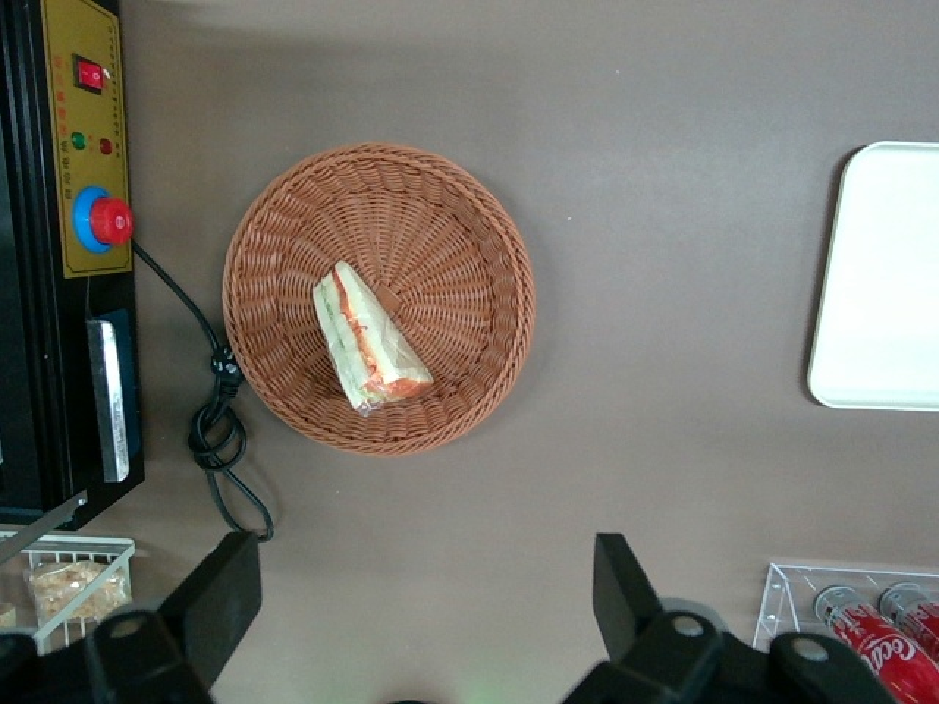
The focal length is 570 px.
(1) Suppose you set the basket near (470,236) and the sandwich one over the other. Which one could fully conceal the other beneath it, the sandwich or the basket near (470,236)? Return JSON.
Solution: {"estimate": "the basket"}
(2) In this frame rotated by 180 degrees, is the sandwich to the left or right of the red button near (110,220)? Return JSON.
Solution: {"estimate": "left"}
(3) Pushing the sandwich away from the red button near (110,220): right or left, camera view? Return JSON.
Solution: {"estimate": "right"}
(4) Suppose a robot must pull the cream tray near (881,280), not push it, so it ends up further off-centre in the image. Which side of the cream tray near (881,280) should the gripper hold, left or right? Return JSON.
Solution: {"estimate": "right"}
